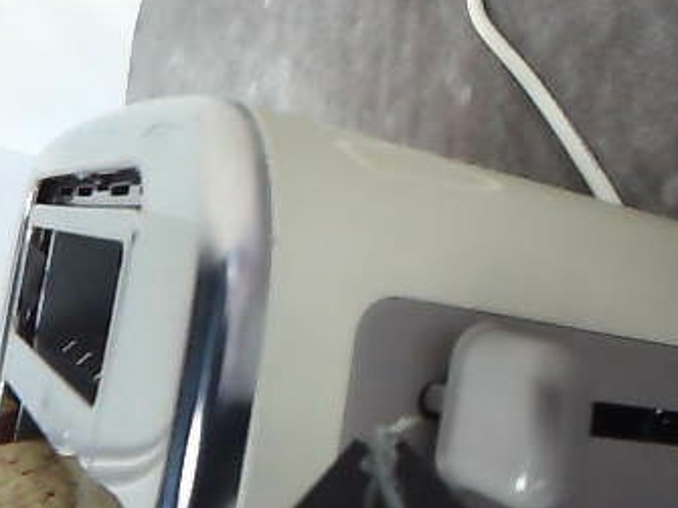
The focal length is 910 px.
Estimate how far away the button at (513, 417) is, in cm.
16.9
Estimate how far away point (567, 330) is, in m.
0.187
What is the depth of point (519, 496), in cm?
15.5
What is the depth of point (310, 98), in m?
0.615
